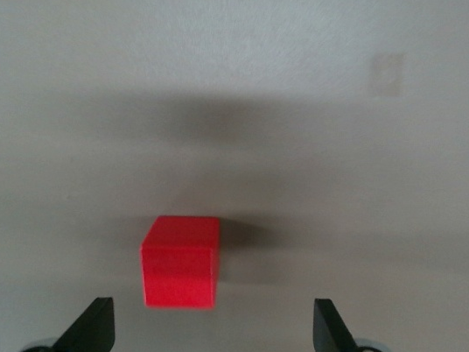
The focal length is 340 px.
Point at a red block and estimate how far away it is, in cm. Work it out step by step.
Position in the image: (179, 244)
Endpoints: (179, 216), (179, 307)
Span in the image = 307 - 216 = 91 px
Actual span ≈ 6.7 cm
Depth = focal length * actual span / span in the image = 340 * 6.7 / 91 = 25.0 cm
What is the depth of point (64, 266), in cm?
29.0
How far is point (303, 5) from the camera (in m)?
0.223
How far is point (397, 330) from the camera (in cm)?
30.6
